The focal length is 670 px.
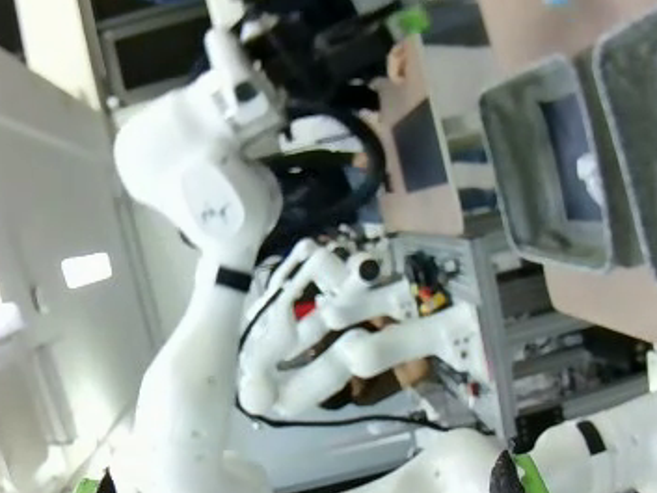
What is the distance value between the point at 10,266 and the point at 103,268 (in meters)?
1.437

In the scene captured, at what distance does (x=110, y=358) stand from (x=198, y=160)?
383.2 cm

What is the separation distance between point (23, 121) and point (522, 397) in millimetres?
3136

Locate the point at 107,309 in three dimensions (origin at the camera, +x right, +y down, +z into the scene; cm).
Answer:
(-148.8, 41.5, 440.3)

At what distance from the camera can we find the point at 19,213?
11.204 feet

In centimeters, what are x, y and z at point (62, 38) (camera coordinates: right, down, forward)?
(-217.3, -178.0, 520.5)

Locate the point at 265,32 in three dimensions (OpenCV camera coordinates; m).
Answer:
(-0.058, -0.209, 0.639)

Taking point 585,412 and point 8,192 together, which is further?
point 8,192

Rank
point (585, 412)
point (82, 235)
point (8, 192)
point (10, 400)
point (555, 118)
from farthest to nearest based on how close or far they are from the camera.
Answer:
point (82, 235)
point (8, 192)
point (10, 400)
point (585, 412)
point (555, 118)

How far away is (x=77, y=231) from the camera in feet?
13.896

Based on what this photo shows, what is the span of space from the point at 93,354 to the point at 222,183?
3.565m

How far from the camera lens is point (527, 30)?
0.849 meters

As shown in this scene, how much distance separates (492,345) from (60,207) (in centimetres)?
305.8

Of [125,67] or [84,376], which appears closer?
[84,376]

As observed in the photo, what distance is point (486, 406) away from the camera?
2.022m

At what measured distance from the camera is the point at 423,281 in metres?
2.423

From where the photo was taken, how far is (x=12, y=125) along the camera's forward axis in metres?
3.571

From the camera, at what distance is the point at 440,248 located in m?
2.155

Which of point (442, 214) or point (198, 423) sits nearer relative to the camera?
point (198, 423)

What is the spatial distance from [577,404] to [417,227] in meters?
0.813

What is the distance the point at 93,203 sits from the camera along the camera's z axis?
4.738 metres

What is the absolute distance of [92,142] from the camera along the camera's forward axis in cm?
498.7

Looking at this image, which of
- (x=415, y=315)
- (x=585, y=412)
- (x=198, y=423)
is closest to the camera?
(x=198, y=423)
